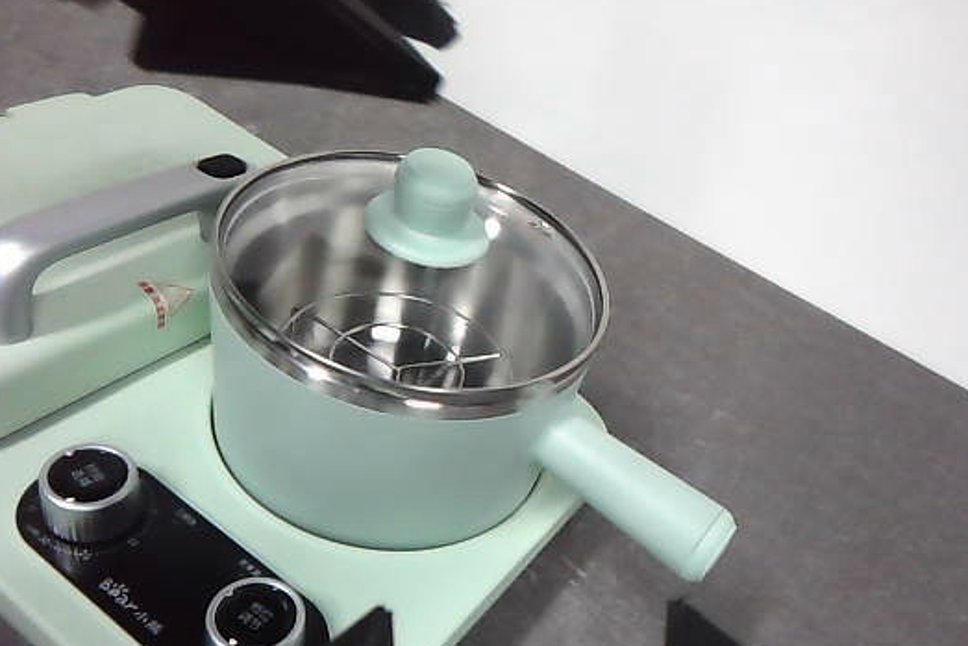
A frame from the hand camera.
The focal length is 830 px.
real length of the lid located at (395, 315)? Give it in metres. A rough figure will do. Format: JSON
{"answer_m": 0.15}
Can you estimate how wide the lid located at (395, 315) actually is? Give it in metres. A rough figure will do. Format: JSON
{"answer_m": 0.10}
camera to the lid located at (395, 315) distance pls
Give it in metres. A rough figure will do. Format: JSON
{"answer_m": 0.39}
